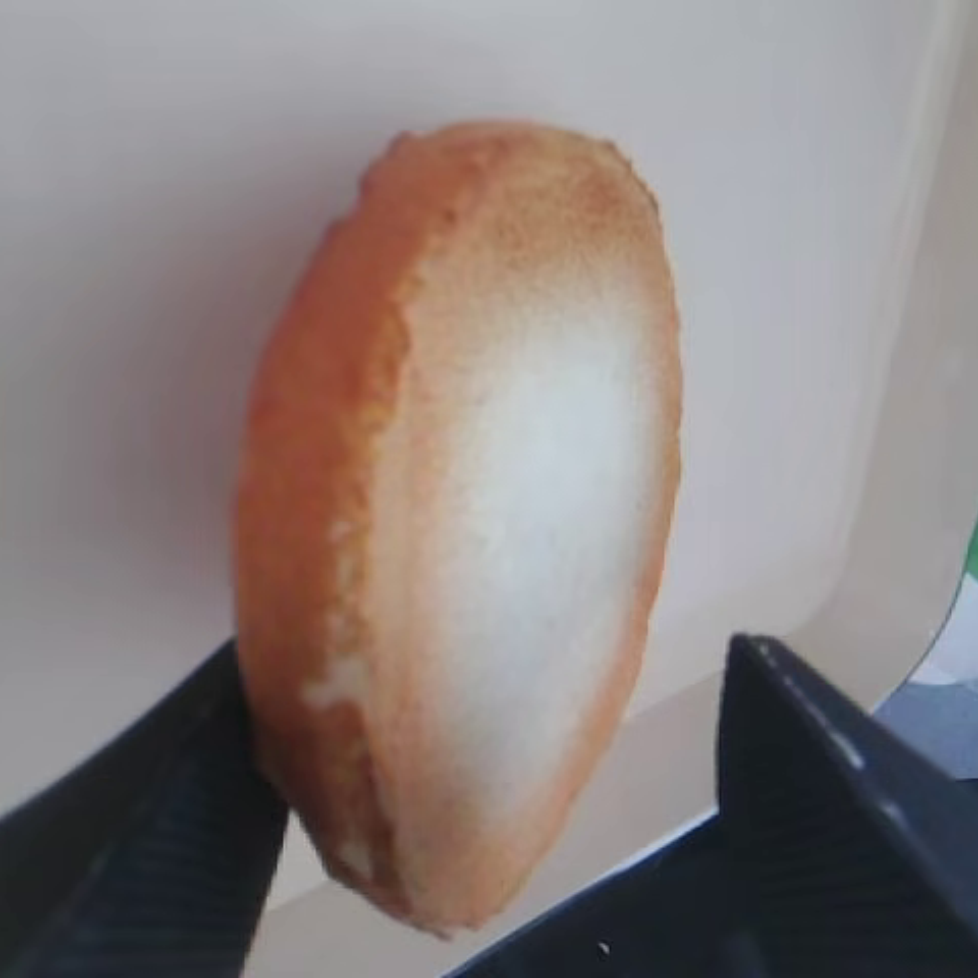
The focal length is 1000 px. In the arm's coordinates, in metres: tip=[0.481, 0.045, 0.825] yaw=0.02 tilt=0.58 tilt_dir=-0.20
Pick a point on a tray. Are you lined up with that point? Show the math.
Tray: pixel (49, 304)
Spot straight below the gripper: (510, 674)
Gap right in the picture ≈ -0.035 m
Gap up in the picture ≈ 0.042 m
Picture right, in the arm's axes = (cos(yaw), sin(yaw)) = (cos(0.02), sin(0.02)) = (1.000, 0.020)
Picture up, in the arm's axes = (-sin(yaw), cos(yaw)) = (-0.020, 1.000)
Move = gap right × picture right + gap up × picture up = -0.035 × (1.000, 0.020) + 0.042 × (-0.020, 1.000) = (-0.036, 0.041) m
New position = tip + move = (0.481, 0.045) + (-0.036, 0.041) = (0.445, 0.086) m
Distance to move = √((-0.036)² + 0.041²) = 0.055 m
Lined up (within 0.02 m)? 0.055 ≥ 0.02, so no
